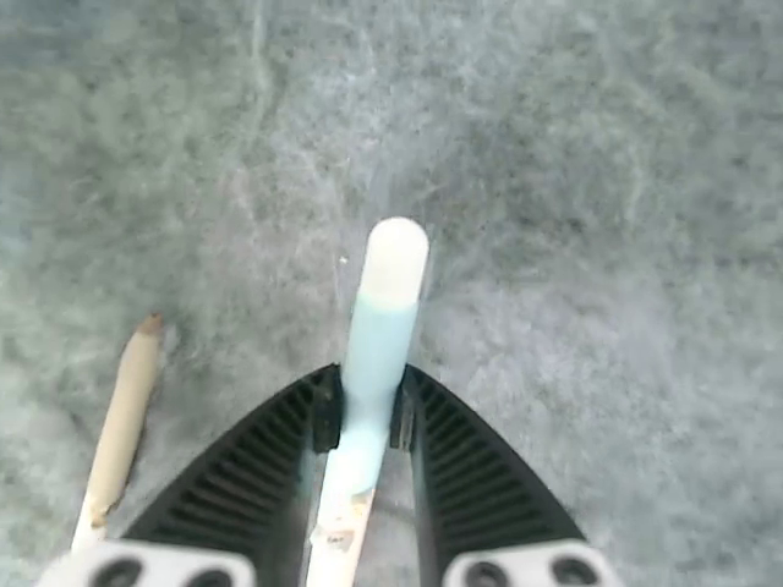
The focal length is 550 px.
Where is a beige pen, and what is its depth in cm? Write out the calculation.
Pixel: (137, 372)
Opposite edges: (103, 428), (138, 437)
Span in pixels = √((138 - 103)² + (437 - 428)²) = 36 px
Real span ≈ 1.2 cm
Depth = focal length · real span / span in pixels = 550 · 1.2 / 36 = 18.3 cm
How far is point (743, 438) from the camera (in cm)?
16.2
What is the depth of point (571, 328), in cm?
15.8
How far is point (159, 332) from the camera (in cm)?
17.2
